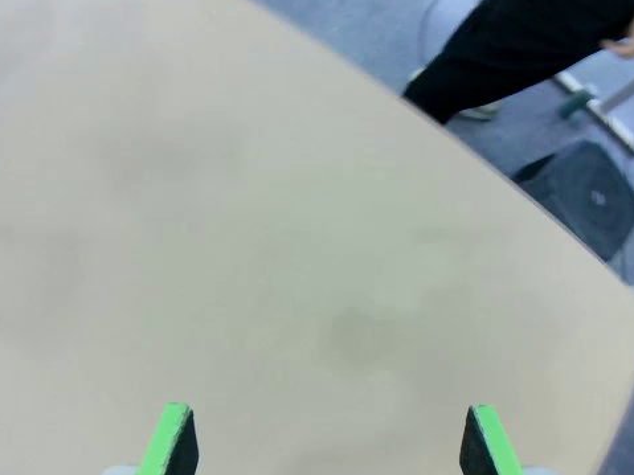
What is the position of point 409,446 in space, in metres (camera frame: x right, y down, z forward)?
(0.078, 0.177, 0.375)

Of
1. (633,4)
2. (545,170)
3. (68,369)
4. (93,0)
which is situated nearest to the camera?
(68,369)

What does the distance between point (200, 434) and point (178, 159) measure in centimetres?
23.0

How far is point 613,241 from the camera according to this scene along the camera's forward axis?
3.321ft

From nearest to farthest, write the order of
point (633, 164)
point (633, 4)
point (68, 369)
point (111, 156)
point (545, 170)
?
1. point (68, 369)
2. point (111, 156)
3. point (633, 4)
4. point (545, 170)
5. point (633, 164)

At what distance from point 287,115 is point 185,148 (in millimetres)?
96

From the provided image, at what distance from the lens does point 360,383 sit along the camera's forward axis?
1.253ft

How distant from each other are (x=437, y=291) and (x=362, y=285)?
7.0cm

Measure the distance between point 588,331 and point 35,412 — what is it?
20.74 inches

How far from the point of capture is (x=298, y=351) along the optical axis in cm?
38.0

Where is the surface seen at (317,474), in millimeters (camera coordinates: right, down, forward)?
(-1, 193, 358)

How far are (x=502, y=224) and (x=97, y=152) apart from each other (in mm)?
381

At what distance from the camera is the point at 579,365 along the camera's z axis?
0.42 m

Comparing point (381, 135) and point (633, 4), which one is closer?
point (381, 135)

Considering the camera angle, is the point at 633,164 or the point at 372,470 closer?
the point at 372,470

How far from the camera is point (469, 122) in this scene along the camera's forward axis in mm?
1507

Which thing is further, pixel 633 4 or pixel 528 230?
pixel 633 4

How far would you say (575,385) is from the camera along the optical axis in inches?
16.34

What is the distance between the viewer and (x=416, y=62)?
1.53m

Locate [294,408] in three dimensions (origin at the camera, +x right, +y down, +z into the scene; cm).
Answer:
(-1.9, 13.7, 36.8)

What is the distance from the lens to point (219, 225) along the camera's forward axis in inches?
15.45

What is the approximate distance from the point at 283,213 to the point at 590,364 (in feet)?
1.13

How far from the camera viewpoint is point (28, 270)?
356 millimetres
